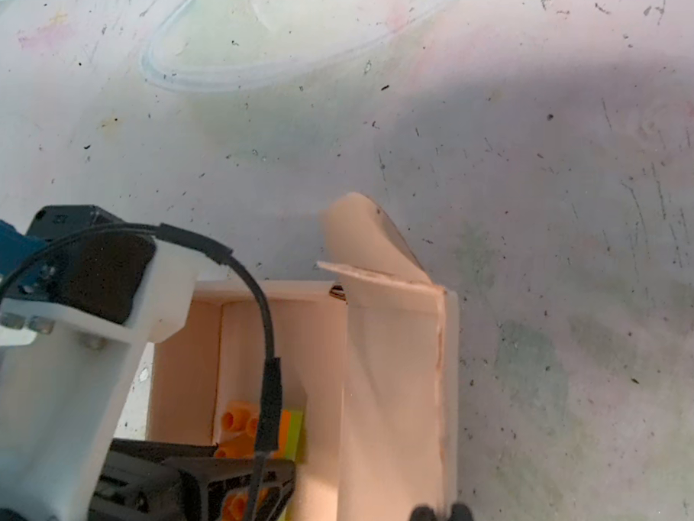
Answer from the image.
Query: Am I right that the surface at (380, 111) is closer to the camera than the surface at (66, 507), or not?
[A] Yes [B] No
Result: B
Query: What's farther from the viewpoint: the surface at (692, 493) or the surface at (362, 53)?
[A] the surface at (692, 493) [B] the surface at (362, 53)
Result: B
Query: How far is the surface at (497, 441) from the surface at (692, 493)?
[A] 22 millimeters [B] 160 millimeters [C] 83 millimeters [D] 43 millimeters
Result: C
